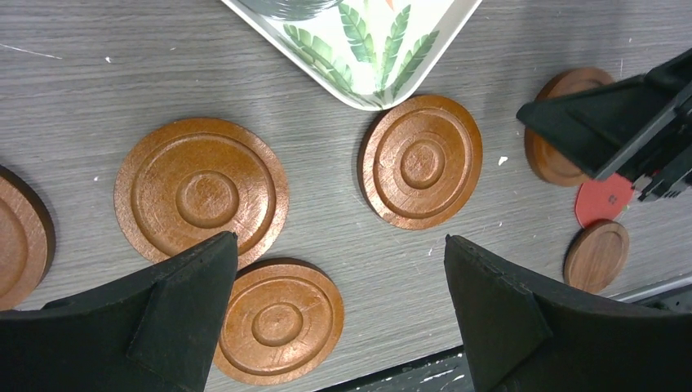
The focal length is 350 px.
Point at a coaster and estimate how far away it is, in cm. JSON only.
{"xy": [202, 185], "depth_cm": 23.5}
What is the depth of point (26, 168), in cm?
20.7
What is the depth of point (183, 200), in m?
0.23
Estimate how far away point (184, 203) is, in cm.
23.3
